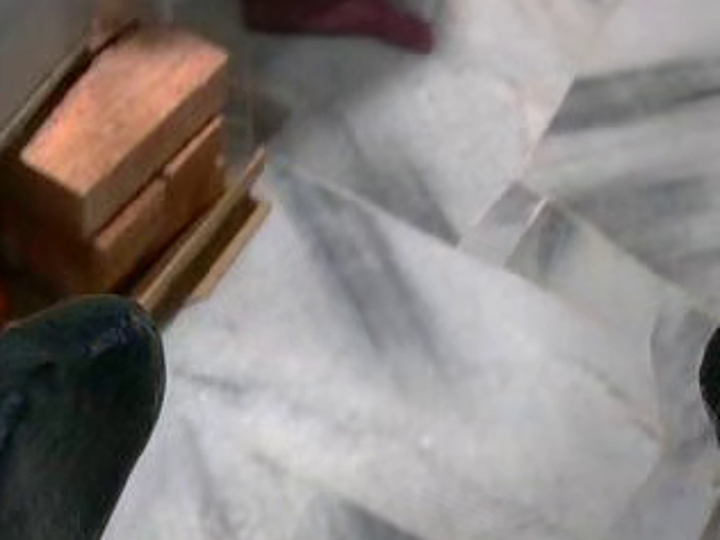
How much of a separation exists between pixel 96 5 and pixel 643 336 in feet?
2.148

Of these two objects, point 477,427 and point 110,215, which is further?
point 477,427

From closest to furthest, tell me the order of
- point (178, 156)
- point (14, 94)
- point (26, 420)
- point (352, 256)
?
point (26, 420) → point (14, 94) → point (178, 156) → point (352, 256)

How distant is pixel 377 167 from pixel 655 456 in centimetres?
44.1

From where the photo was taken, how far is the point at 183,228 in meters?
0.921

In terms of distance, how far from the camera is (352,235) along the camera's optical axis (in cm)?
101.5

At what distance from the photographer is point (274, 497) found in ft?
2.758

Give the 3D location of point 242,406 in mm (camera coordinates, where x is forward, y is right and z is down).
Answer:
(881, -113, 131)

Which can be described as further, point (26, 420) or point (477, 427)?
point (477, 427)

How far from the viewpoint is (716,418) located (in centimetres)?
10.0

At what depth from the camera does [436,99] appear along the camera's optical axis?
1163 mm

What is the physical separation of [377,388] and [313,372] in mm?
66

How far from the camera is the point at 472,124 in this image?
3.771ft

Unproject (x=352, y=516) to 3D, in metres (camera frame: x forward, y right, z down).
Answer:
(0.845, -0.008, 0.227)

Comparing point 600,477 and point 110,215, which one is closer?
point 110,215

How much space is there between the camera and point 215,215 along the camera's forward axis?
3.037 ft

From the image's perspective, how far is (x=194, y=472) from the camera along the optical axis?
0.839 meters

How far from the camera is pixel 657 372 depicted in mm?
994

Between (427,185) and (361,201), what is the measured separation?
86mm

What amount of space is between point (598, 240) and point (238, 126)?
439 mm

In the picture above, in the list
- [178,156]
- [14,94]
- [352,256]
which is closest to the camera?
[14,94]

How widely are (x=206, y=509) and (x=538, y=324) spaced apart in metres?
0.405

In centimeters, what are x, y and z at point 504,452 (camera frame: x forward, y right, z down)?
(90.6, 14.2, 18.0)
